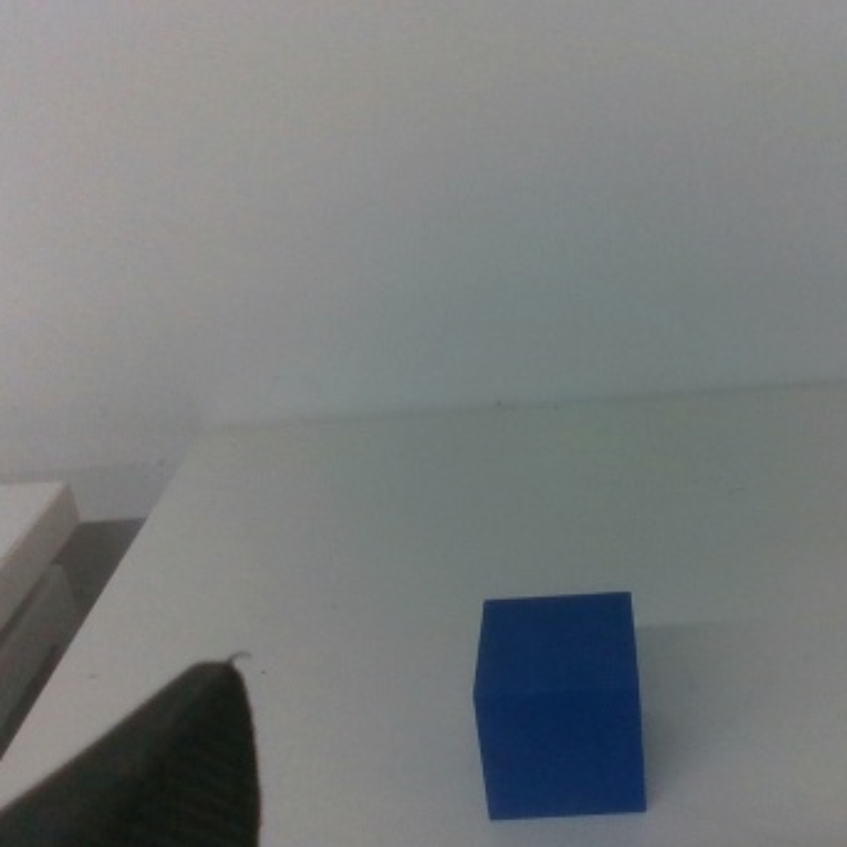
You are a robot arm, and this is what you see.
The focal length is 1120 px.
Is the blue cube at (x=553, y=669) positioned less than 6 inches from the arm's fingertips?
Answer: no
